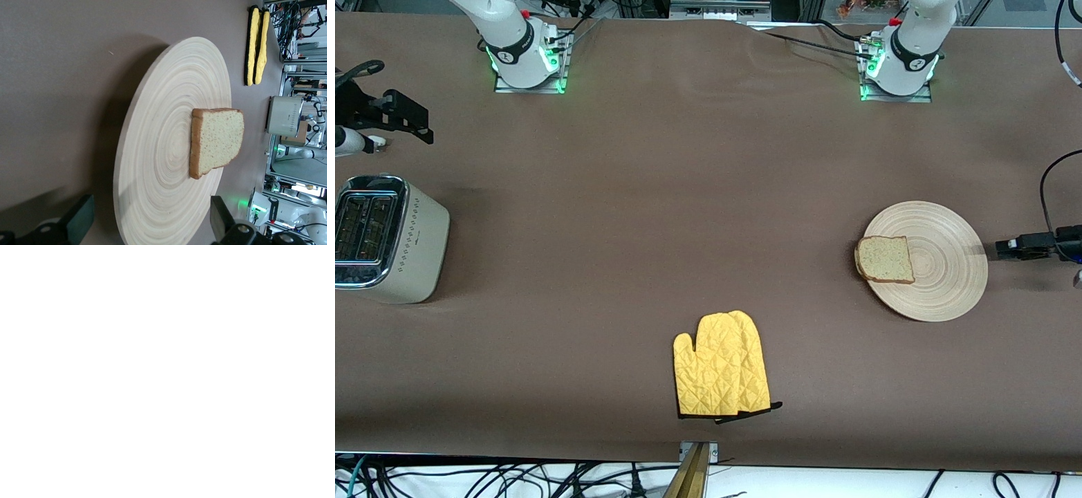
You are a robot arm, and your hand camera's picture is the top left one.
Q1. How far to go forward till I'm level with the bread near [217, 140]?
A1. 185 millimeters.

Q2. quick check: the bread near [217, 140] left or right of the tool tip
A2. Right.

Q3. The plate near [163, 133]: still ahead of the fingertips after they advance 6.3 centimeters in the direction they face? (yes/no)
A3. Yes.

